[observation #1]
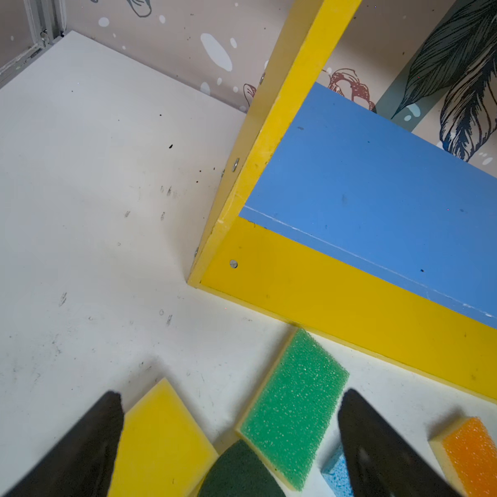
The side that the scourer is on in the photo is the left.
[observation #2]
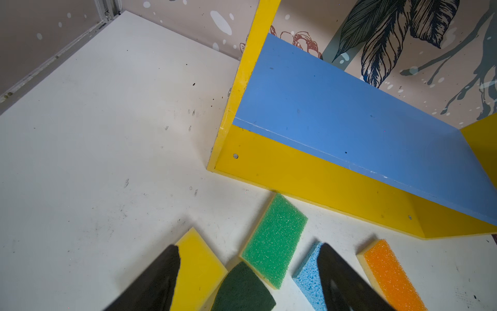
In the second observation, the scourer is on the right.
